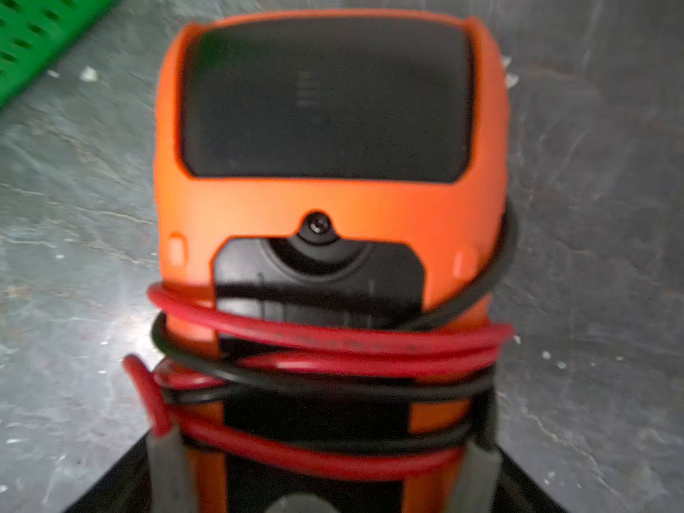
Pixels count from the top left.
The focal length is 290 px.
true distance the spot at pixel [24, 382] to the spot at pixel [181, 401]:
5.5 in
the spot at pixel [577, 237] distance from lens:
4.7 in
nearer to lens (the spot at pixel [181, 401] / the spot at pixel [611, 221]):
the spot at pixel [181, 401]
lens-to-spot at pixel [24, 382] distance:
4.9 in
3D dist the spot at pixel [561, 260] to the spot at pixel [652, 327]:
1.7 in
viewer distance to the spot at pixel [546, 349]:
4.9 in
